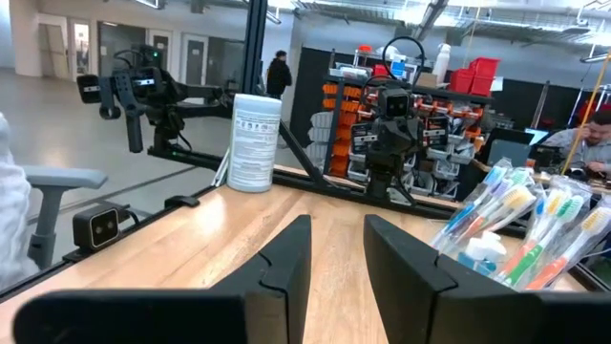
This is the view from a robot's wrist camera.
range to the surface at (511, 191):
0.43 m
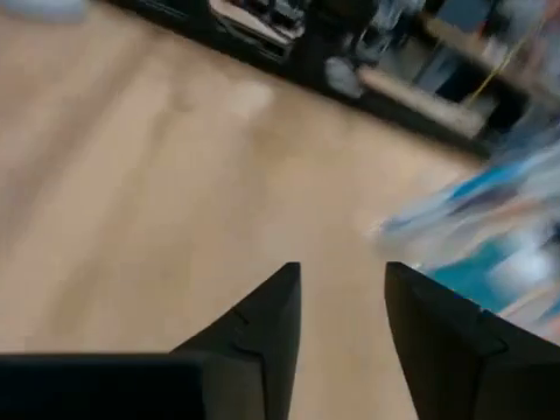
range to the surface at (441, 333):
0.07 m
